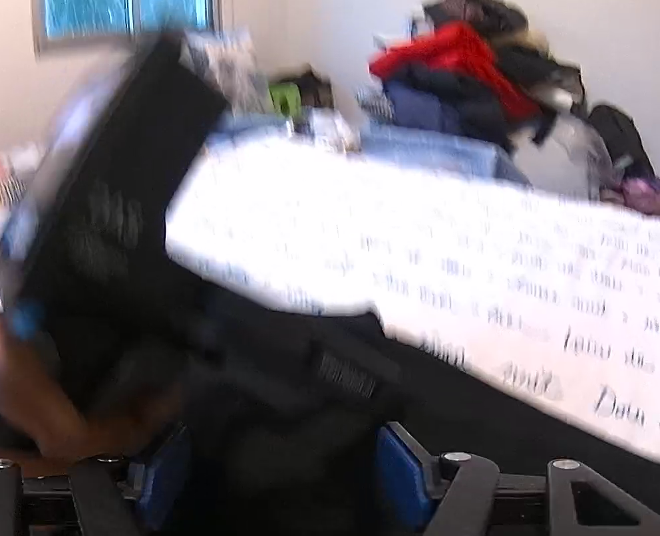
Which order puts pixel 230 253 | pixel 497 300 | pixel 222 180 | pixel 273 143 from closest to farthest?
pixel 497 300 → pixel 230 253 → pixel 222 180 → pixel 273 143

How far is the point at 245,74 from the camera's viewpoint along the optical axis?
254.8cm

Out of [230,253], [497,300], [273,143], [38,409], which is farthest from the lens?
[273,143]

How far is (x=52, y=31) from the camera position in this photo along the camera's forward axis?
199.0cm

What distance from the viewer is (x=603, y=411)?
0.279 m

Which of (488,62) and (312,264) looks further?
(488,62)

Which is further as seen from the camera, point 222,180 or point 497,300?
point 222,180

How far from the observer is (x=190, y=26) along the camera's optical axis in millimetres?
2681

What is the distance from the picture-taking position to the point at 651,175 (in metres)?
1.874

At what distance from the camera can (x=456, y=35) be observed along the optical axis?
182.6 cm

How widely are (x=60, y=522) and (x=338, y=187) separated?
0.717 m

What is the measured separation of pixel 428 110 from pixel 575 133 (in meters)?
0.643

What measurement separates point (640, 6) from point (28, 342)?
8.651 ft

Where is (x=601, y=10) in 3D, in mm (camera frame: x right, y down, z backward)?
(1331, -1273, -1910)

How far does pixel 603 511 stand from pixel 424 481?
37 millimetres

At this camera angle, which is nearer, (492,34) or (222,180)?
(222,180)

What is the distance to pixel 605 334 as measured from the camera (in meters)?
0.366

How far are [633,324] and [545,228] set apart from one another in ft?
0.810

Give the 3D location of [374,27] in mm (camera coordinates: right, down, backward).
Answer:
(284, -1413, -2667)

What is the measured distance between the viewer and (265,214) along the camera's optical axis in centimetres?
63.4

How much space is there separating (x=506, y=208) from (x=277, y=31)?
2826mm

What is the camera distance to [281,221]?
0.612 metres

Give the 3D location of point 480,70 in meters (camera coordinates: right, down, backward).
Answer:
(0.615, -0.805, -1.835)
